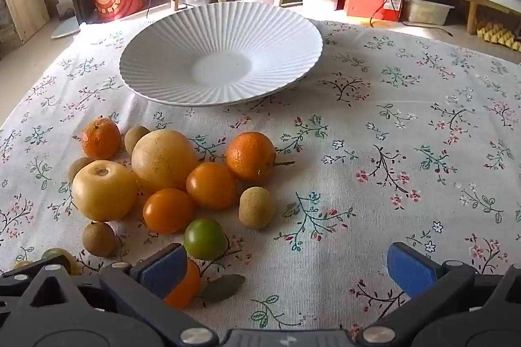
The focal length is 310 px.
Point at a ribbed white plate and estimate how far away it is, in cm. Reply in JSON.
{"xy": [221, 53], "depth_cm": 32.8}
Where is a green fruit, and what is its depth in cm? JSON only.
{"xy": [205, 240], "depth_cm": 18.0}
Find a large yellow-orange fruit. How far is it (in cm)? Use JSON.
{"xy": [163, 156], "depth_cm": 19.7}
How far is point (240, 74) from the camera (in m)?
0.304
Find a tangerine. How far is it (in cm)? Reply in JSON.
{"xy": [168, 213], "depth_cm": 18.8}
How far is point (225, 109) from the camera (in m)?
0.278
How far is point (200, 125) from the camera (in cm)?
26.7
